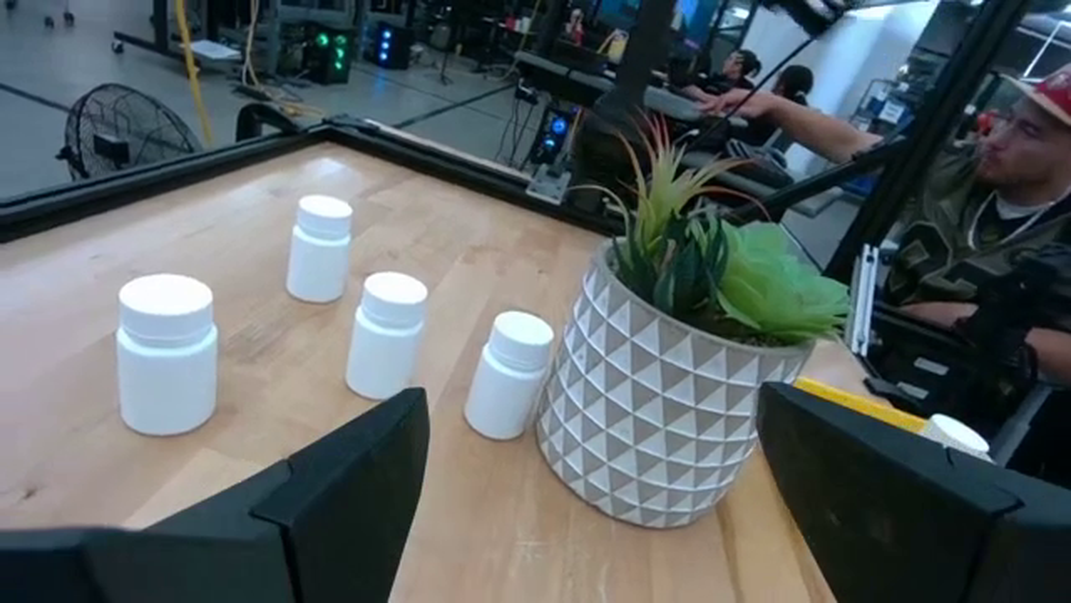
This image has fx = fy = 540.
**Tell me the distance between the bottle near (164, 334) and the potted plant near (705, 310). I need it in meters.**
Just about 0.245 meters.

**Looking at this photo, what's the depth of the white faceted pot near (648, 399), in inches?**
It's about 10.6 inches away.

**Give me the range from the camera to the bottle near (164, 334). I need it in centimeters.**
Maybe 23.7 centimeters.

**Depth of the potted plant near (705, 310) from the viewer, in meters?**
0.258 meters, roughly.

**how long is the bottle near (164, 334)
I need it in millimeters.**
It's about 77 millimeters long.

